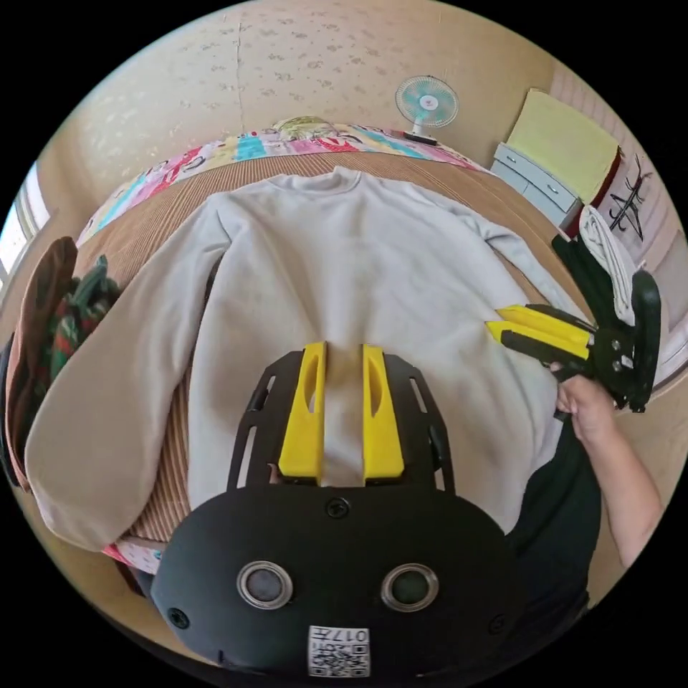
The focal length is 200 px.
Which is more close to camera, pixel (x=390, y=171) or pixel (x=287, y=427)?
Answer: pixel (x=287, y=427)
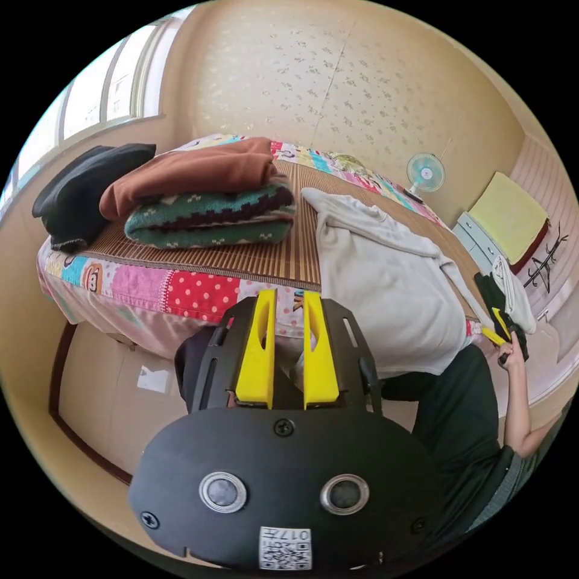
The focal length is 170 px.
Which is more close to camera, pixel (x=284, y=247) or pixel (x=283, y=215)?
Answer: pixel (x=283, y=215)
